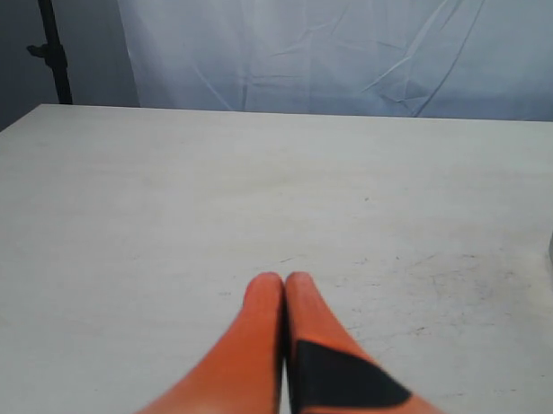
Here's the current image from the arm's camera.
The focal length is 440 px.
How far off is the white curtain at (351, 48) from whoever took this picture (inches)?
Measured from the camera, the white curtain at (351, 48) is 26.6 in away.
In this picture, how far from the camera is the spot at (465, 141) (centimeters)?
The spot at (465, 141) appears at a camera distance of 60.5 cm.
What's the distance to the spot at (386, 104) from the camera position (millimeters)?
Relative to the camera, the spot at (386, 104) sits at a depth of 722 mm.
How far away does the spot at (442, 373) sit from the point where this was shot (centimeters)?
From the viewpoint of this photo, the spot at (442, 373) is 30.8 cm away.
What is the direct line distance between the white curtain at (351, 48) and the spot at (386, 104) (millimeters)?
The Euclidean distance from the white curtain at (351, 48) to the spot at (386, 104) measures 110 mm.
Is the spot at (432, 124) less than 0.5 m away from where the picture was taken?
No.
